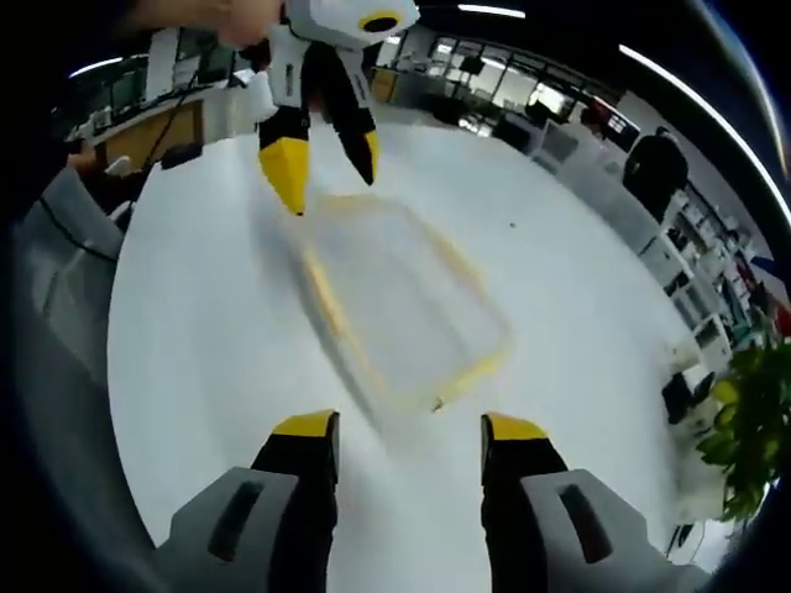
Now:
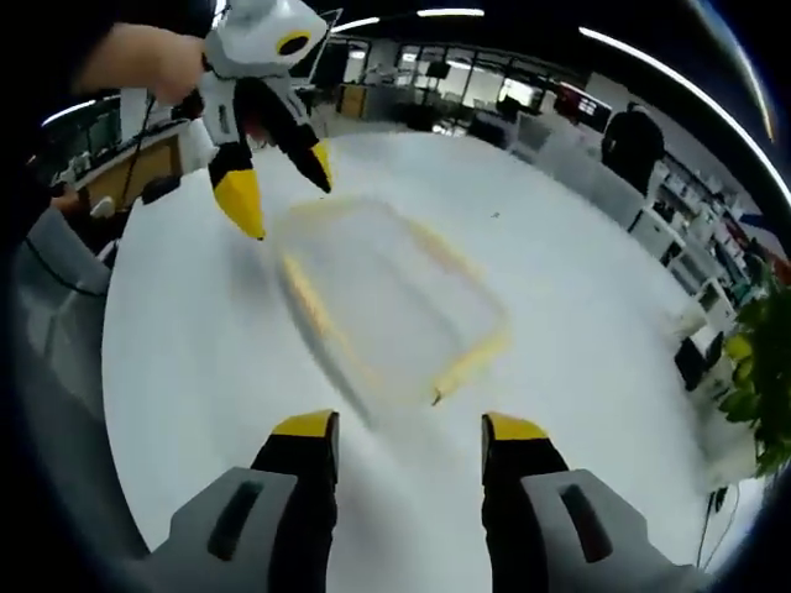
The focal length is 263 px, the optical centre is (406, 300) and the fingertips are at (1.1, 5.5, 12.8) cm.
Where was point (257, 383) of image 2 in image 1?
[266, 373]
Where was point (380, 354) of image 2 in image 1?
[389, 358]
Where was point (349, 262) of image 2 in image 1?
[367, 262]
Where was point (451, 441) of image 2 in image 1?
[449, 447]
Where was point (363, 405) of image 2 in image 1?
[368, 405]
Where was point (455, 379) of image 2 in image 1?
[456, 389]
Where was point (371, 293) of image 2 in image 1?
[386, 297]
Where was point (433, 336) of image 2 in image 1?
[440, 345]
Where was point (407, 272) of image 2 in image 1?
[422, 280]
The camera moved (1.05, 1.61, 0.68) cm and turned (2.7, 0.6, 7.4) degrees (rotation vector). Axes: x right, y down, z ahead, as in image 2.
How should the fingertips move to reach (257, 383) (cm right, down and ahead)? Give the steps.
In image 1: (266, 373)
Lens distortion: significant, but it mostly cancels in the depth
Without the rotation = (266, 373) rotated by (-2.7, -0.6, -7.4) degrees = (272, 405)
Parallax in y = 405 - 383 = 22 px
Pixels from centre = 405 - 300 = 105 px
Depth = (focal length * move down - pixels from centre * move ahead) / parallax = (263 * 1.61 - 105 * 0.68) / 22 = (423.43 - 71.4) / 22 = 352.03 / 22 = 16.0 cm
Right of the camera ≈ -10.7 cm
Down from the camera ≈ 6.0 cm
Offset = (right, down, depth) - fingertips = (-10.7, 6.0, 16.0) - (1.1, 5.5, 12.8) = (-11.8, 0.5, 3.2) cm
If I closed now, would that point be between the fingertips? no
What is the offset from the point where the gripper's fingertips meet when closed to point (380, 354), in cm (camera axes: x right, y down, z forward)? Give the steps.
In image 1: (389, 358)
Lens distortion: small
Without the rotation = (389, 358) rotated by (-2.7, -0.6, -7.4) degrees = (395, 373)
Parallax in y = 373 - 354 = 19 px
Pixels from centre = 373 - 300 = 73 px
Depth = (focal length * move down - pixels from centre * move ahead) / parallax = (263 * 1.61 - 73 * 0.68) / 19 = (423.43 - 49.64) / 19 = 373.79 / 19 = 19.7 cm
Right of the camera = (x - centre x) * depth / focal length = (380 - 406) * 19.7 / 263 = -1.9 cm
Down from the camera = (y - centre y) * depth / focal length = (354 - 300) * 19.7 / 263 = 4.0 cm
Offset = (right, down, depth) - fingertips = (-1.9, 4.0, 19.7) - (1.1, 5.5, 12.8) = (-3.0, -1.5, 6.9) cm
If I closed now, would that point be between the fingertips? no
